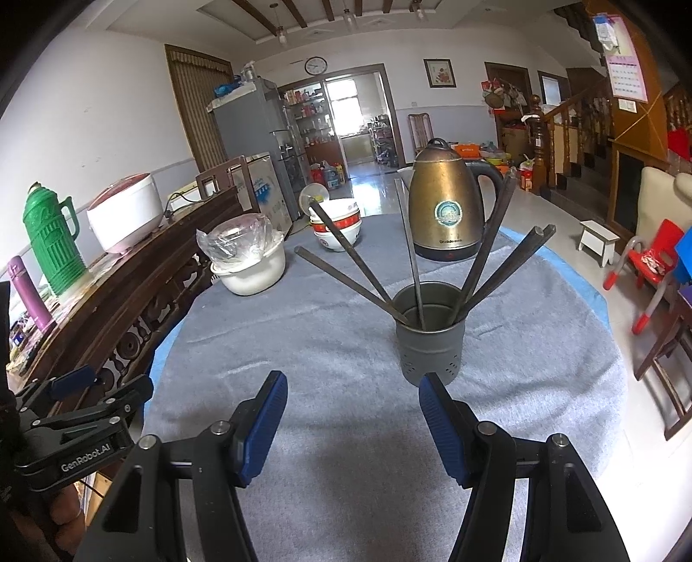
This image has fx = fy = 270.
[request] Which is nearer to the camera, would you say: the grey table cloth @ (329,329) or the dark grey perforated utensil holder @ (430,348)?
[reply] the dark grey perforated utensil holder
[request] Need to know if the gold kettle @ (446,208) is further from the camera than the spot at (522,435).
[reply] yep
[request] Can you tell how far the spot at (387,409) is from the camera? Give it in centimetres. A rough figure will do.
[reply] around 29 cm
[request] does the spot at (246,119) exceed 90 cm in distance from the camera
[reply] yep
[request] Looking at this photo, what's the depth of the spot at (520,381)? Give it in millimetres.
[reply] around 262 mm
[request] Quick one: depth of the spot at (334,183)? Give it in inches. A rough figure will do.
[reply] around 152 in
